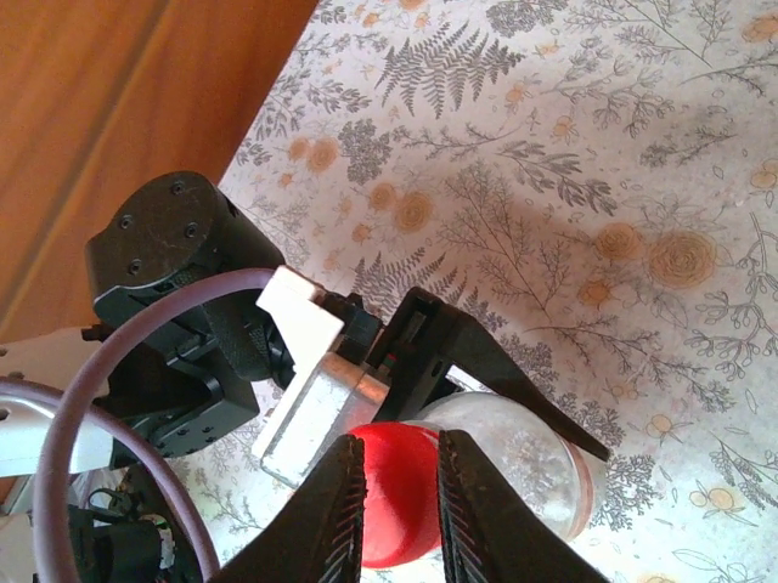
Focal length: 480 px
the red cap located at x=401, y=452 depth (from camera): 4 inches
